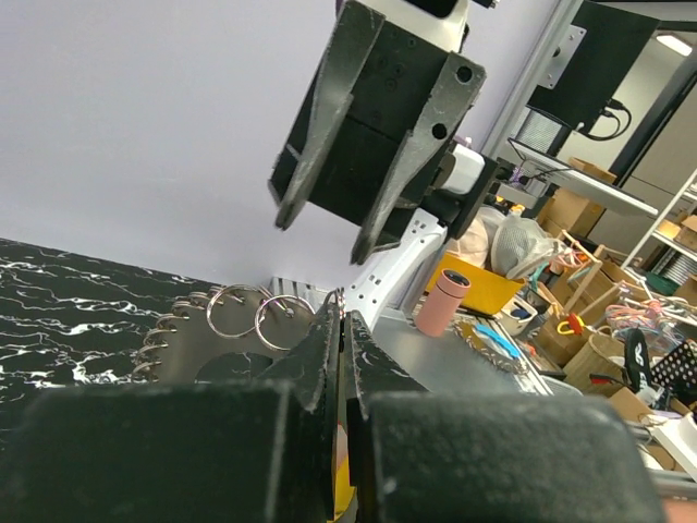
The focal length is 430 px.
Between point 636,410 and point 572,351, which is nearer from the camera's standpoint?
point 636,410

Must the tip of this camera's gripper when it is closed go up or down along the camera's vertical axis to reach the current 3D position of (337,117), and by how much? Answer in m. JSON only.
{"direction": "up", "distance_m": 0.085}

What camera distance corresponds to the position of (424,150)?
19.7 centimetres

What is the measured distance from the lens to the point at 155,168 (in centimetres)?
70.9

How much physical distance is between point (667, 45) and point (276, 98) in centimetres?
509.8

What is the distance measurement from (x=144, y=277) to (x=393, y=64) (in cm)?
62.7

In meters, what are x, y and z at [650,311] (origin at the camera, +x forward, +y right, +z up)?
(2.847, 2.038, -0.309)

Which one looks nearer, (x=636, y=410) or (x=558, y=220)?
(x=636, y=410)

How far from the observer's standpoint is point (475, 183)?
55.3 centimetres

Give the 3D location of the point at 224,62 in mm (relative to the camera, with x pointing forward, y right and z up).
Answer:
(652, -194, 314)

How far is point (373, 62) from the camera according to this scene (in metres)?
0.22

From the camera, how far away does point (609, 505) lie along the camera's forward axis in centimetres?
3.0

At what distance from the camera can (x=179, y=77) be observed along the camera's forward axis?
0.65 m

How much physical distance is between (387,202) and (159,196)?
2.177 feet

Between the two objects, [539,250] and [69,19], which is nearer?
[69,19]

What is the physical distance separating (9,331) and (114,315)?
0.402 feet

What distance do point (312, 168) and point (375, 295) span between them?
0.37 metres

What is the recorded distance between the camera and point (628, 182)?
4.26m

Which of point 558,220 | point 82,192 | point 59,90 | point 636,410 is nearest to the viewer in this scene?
point 59,90

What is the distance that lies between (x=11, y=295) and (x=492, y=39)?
2.752 feet

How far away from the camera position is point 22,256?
2.112 ft

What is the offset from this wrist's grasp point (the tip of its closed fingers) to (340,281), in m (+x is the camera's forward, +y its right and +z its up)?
(0.756, -0.019, -0.015)

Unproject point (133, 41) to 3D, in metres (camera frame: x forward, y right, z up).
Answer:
(0.615, -0.317, 0.327)

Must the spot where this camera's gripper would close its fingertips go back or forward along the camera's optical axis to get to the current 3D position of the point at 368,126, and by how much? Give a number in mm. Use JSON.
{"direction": "forward", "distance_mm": 78}

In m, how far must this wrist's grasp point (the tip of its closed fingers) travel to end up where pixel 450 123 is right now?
0.12

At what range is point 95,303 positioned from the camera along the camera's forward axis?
0.62 m

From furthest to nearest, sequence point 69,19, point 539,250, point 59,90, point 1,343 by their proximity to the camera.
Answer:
1. point 539,250
2. point 59,90
3. point 69,19
4. point 1,343
